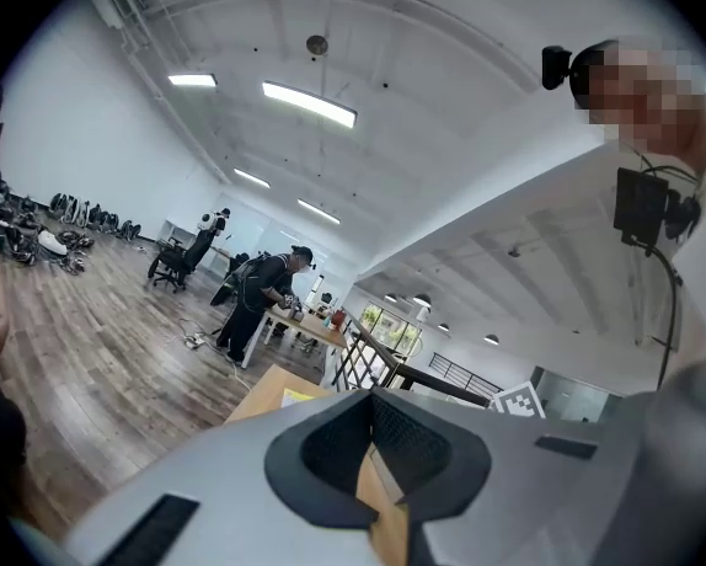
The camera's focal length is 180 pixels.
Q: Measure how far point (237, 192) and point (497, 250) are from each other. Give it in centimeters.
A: 674.7 centimeters.
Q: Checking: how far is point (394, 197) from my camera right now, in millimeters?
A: 3717 millimeters.
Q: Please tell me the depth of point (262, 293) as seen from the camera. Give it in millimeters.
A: 1740 millimeters.
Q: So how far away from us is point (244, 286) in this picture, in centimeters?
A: 174.1 centimeters.
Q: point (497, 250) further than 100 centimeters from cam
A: Yes.
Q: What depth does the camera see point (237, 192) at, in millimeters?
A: 4778 millimeters.
